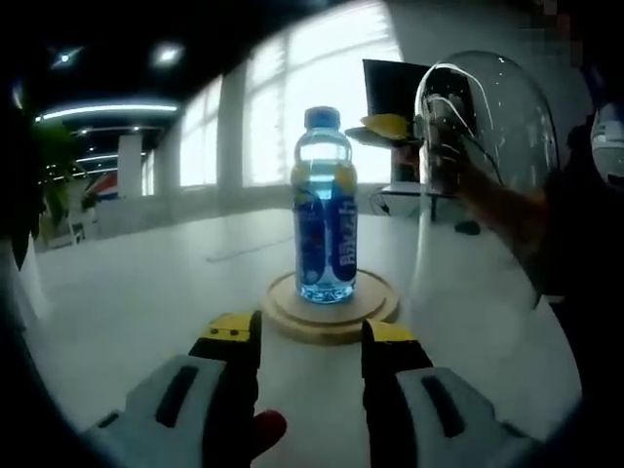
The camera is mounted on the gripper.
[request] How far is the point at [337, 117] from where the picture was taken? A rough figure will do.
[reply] 20cm
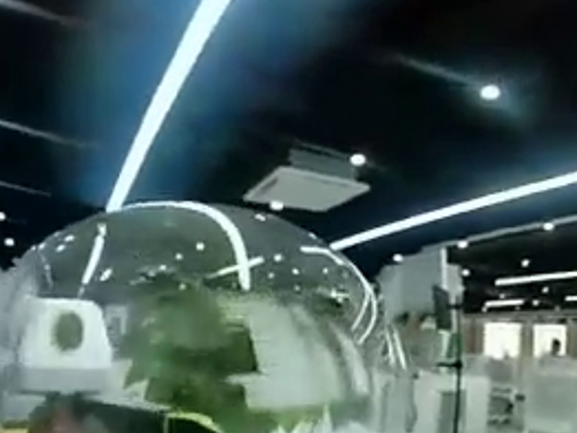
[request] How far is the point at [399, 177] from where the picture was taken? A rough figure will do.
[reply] 428cm
